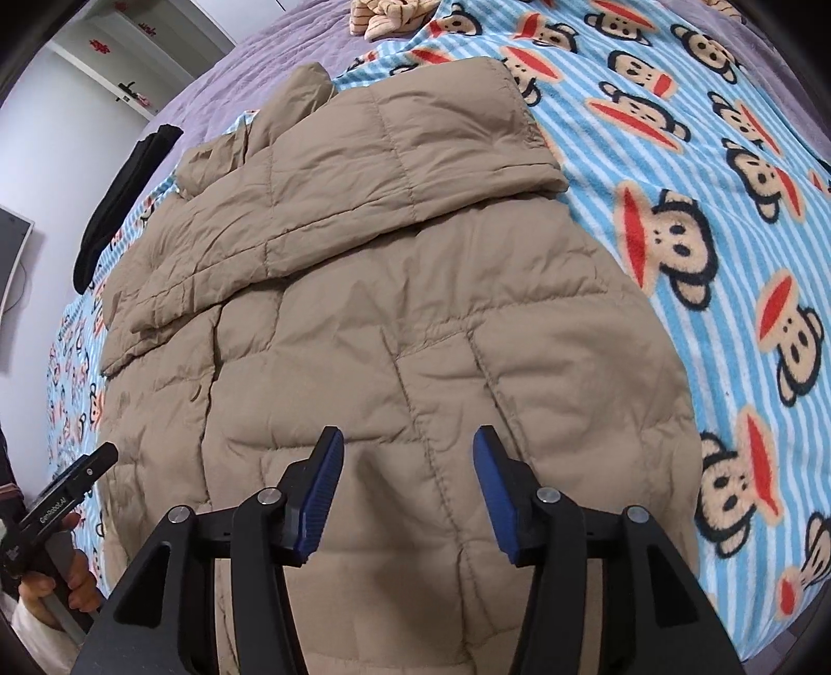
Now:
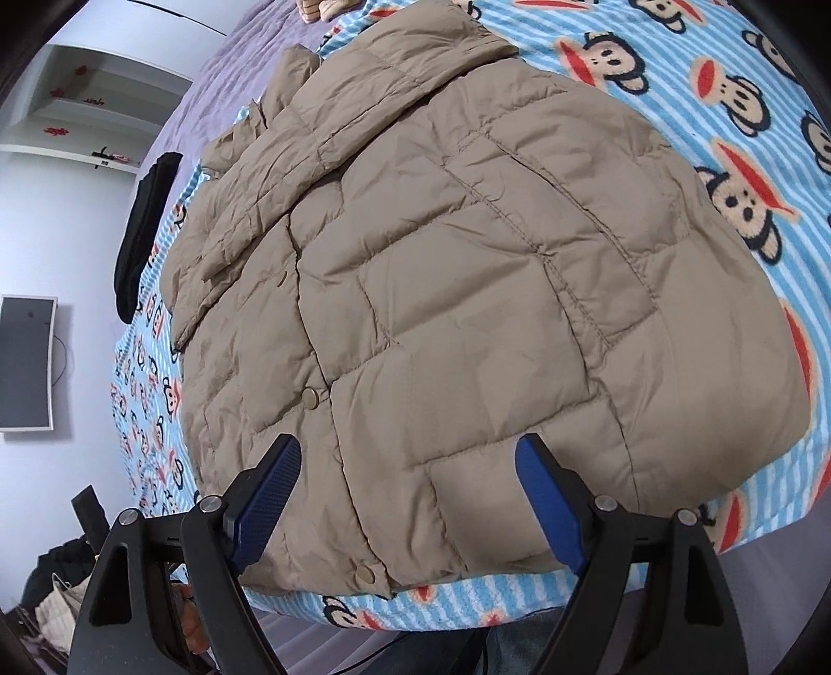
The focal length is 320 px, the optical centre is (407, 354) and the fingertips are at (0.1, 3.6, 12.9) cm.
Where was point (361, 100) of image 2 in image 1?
[335, 194]
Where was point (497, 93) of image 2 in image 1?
[511, 265]
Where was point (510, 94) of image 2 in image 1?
[529, 276]
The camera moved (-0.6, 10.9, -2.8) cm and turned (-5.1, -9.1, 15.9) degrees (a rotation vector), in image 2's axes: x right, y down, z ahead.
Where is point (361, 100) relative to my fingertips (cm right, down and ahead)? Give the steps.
Match in image 1: (335, 194)
Lens distortion: too large to triangulate
Estimated depth ≈ 20.3 cm
Right of the camera ≈ -3.8 cm
Down from the camera ≈ -21.3 cm
Offset = (right, down, depth) - fingertips = (-3.8, -21.3, 20.3) - (0.1, 3.6, 12.9) = (-3.9, -24.9, 7.4) cm
If I closed now, would that point be between the fingertips? no
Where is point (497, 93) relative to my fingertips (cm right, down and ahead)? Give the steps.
Match in image 1: (511, 265)
Lens distortion: too large to triangulate
Estimated depth ≈ 15.8 cm
Right of the camera ≈ 6.2 cm
Down from the camera ≈ -17.9 cm
Offset = (right, down, depth) - fingertips = (6.2, -17.9, 15.8) - (0.1, 3.6, 12.9) = (6.1, -21.5, 2.9) cm
If I closed now, would that point be between the fingertips? no
